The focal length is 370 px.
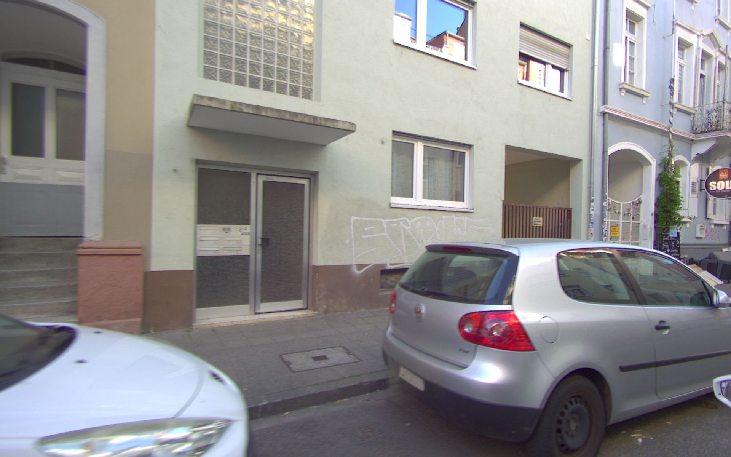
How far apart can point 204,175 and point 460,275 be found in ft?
13.1

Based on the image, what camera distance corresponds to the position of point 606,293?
281cm

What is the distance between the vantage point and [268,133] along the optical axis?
541 centimetres

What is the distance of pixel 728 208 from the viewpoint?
14103 millimetres

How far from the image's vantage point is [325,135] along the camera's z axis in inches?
221

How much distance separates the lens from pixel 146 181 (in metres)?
4.68

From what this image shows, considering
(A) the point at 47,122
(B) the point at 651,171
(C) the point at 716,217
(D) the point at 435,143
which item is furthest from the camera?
(C) the point at 716,217

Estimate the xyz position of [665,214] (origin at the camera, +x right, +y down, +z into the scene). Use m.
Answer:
(8.82, -0.49, 11.12)

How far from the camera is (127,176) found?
4594 millimetres

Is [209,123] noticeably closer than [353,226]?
Yes

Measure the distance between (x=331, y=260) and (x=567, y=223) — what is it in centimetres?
677

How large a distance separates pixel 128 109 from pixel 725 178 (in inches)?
647

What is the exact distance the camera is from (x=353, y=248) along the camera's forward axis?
6.25 metres

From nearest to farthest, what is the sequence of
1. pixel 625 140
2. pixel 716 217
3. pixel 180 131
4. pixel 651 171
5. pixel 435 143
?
pixel 180 131 → pixel 435 143 → pixel 625 140 → pixel 651 171 → pixel 716 217

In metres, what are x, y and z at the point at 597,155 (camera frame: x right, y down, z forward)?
(5.98, -1.91, 9.80)

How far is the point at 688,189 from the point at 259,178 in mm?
14175

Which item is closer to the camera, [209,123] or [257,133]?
[209,123]

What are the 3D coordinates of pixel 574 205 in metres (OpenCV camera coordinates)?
(5.24, -0.62, 9.53)

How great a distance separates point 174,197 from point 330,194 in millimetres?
2218

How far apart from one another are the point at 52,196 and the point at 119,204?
5.46 ft

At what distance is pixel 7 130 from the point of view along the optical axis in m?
5.46

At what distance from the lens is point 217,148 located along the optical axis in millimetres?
5143

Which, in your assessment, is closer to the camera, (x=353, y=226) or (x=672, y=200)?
(x=353, y=226)
